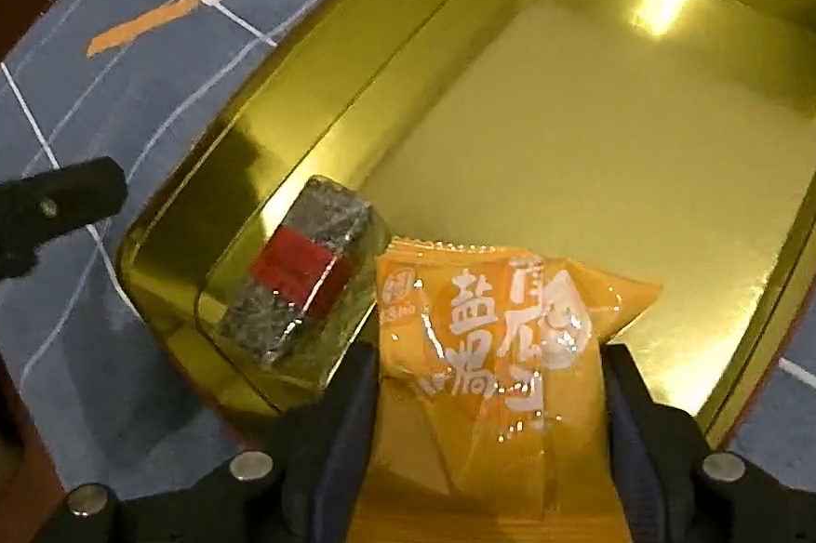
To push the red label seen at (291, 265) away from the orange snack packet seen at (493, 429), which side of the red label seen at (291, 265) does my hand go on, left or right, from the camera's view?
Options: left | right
right
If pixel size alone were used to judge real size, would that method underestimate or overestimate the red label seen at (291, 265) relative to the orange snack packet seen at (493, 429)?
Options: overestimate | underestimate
underestimate
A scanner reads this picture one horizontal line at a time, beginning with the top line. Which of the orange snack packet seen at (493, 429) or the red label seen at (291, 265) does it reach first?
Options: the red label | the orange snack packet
the red label
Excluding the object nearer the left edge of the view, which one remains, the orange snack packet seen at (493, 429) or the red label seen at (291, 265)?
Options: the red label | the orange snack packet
the orange snack packet
